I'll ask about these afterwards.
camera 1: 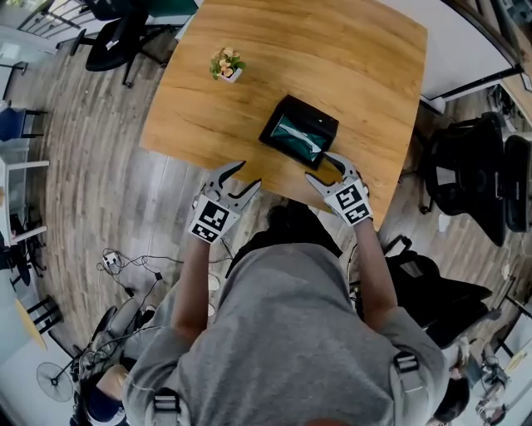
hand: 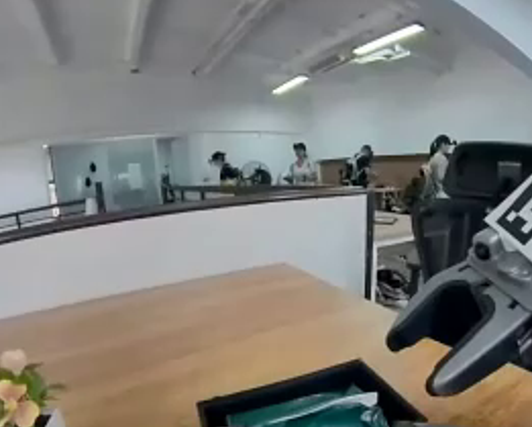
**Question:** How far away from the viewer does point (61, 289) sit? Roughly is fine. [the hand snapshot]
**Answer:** Around 0.9 m

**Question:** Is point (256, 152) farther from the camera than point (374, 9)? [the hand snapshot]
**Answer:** Yes

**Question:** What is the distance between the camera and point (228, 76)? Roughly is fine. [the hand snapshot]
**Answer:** Around 5.7 m

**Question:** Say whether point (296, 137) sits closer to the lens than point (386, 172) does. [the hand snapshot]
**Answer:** No

